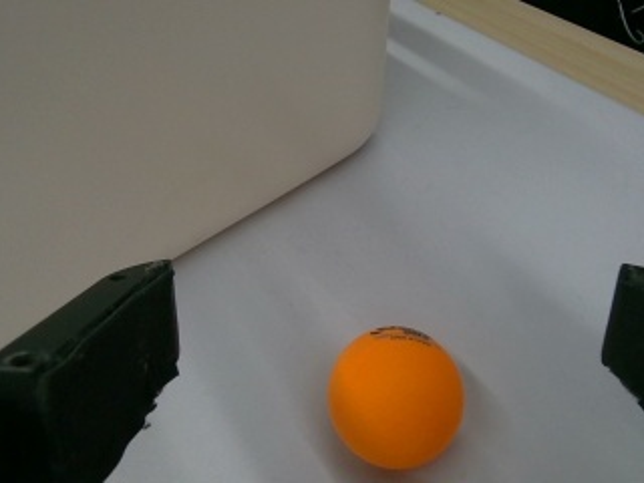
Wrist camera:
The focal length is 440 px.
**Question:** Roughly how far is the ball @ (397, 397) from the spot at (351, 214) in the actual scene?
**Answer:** 10.1 cm

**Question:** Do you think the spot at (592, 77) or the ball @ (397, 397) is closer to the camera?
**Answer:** the ball @ (397, 397)

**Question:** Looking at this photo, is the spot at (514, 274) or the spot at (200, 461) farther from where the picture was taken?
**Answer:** the spot at (514, 274)

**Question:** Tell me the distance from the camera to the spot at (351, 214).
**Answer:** 20.1 cm

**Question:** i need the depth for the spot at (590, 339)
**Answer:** 15.6 cm

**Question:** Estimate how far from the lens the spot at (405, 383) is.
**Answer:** 11.6 cm

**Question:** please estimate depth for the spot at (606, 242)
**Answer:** 18.0 cm

